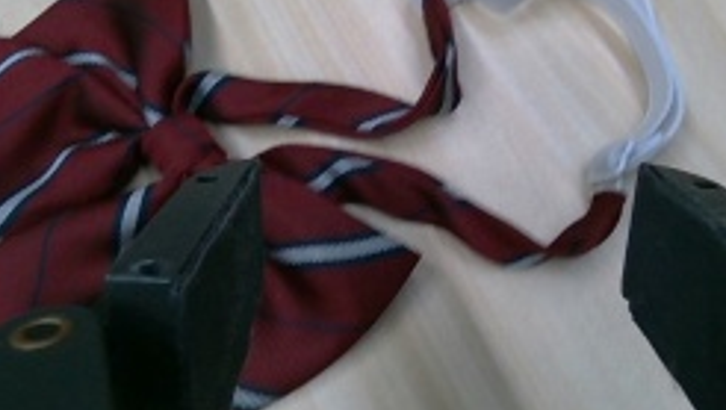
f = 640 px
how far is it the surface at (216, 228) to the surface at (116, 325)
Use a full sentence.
The distance from the surface at (216, 228) to the surface at (116, 325) is 0.017 meters.
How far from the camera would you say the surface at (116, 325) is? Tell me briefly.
The surface at (116, 325) is at a depth of 0.069 meters.
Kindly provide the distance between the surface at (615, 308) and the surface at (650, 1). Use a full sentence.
The Euclidean distance from the surface at (615, 308) to the surface at (650, 1) measures 0.089 meters.
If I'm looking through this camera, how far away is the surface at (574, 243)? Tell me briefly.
The scene depth at the surface at (574, 243) is 0.155 meters.
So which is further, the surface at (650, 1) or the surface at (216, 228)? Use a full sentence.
Between the surface at (650, 1) and the surface at (216, 228), the object deeper in the scene is the surface at (650, 1).
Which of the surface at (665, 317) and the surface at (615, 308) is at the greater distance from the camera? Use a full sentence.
Seen from the camera, of the surface at (665, 317) and the surface at (615, 308) the further one is the surface at (615, 308).
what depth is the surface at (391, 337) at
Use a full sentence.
The camera is separated from the surface at (391, 337) by 0.160 meters.
